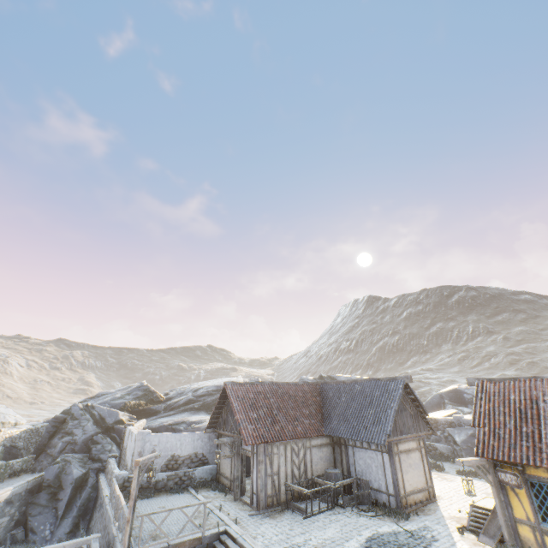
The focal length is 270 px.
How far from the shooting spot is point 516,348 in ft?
216

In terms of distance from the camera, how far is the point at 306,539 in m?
10.9

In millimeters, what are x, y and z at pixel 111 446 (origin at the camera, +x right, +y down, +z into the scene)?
(-13343, 14188, 22531)

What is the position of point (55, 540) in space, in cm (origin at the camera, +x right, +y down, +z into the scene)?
(-1375, 1676, 1722)

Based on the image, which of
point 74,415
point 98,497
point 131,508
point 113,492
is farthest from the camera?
point 74,415

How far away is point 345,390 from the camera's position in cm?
1855

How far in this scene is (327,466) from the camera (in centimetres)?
1622

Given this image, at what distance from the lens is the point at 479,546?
1021cm

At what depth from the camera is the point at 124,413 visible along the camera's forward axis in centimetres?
2583

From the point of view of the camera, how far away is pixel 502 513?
401 inches

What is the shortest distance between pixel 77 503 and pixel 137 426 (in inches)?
235

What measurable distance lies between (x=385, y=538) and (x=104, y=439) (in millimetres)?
22391

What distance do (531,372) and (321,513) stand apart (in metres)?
62.6

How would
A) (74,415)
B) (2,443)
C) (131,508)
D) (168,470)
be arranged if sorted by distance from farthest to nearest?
(74,415) → (2,443) → (168,470) → (131,508)

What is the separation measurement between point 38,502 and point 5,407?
16233mm

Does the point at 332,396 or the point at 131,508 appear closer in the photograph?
the point at 131,508

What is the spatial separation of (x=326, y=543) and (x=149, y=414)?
25674 mm

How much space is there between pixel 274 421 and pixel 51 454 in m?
19.6

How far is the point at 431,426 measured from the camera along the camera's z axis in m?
15.9

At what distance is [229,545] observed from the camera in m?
10.9

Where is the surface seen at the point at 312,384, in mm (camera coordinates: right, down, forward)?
(2903, 8448, 20875)

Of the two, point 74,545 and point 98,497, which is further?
point 98,497

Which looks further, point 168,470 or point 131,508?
point 168,470
